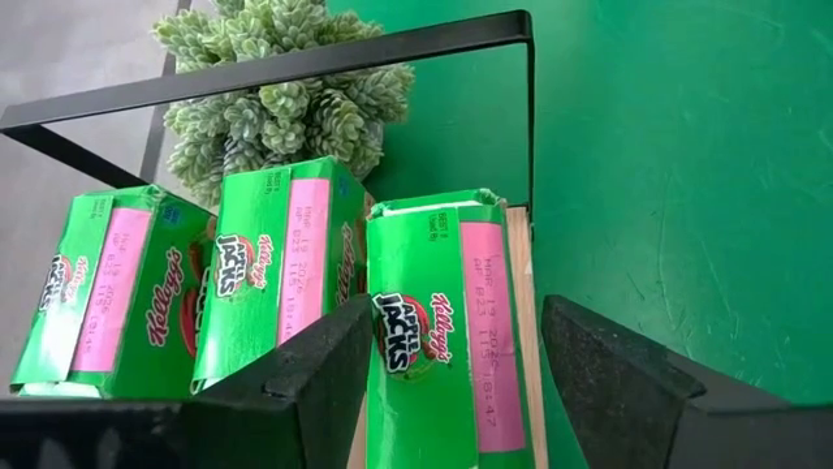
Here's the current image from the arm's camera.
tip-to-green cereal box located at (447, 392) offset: 0.004 m to the left, then 0.010 m down, then 0.019 m back
